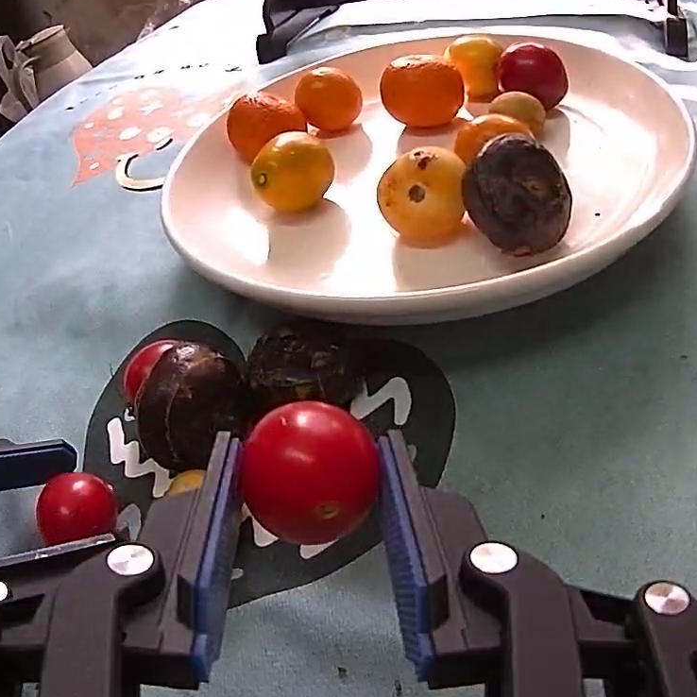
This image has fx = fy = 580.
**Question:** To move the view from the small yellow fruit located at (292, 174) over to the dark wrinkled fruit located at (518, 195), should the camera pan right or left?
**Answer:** right

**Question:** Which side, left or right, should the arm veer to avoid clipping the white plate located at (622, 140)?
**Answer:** left

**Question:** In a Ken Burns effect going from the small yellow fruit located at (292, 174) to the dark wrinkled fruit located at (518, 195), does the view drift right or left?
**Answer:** right

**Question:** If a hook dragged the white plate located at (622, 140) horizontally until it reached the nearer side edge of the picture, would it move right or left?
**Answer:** right

